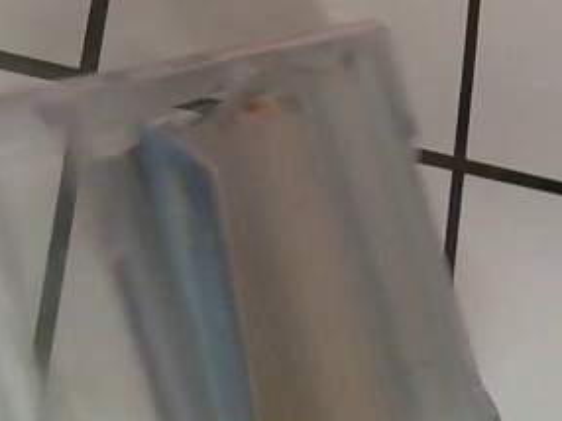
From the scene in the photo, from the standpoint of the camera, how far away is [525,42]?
22.0 cm

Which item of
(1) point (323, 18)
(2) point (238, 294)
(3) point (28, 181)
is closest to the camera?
(2) point (238, 294)

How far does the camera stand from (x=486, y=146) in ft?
0.69

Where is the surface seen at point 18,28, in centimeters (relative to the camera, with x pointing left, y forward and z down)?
(5.6, 16.2, -3.9)

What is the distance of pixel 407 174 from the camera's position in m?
0.19

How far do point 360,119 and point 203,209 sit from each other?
0.188ft

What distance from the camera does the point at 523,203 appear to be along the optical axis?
0.710 feet

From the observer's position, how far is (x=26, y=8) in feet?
0.53

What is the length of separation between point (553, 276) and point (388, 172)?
6.8 cm

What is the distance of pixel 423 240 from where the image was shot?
0.18 metres

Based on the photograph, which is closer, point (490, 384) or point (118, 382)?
point (118, 382)

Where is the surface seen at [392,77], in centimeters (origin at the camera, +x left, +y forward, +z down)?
(-2.8, 19.9, -3.4)

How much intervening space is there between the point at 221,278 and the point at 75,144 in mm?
50

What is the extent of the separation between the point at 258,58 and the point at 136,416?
0.281 ft

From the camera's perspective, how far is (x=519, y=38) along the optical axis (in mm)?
219

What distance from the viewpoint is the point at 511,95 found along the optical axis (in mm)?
217

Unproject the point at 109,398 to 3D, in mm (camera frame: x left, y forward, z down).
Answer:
(37, 166, 40)

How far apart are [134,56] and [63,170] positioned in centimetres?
3.0

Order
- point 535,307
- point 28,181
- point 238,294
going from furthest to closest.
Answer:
point 535,307 > point 28,181 > point 238,294

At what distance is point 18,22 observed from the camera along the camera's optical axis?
162 mm

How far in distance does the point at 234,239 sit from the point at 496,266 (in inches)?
3.97

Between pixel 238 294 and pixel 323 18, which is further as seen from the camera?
pixel 323 18
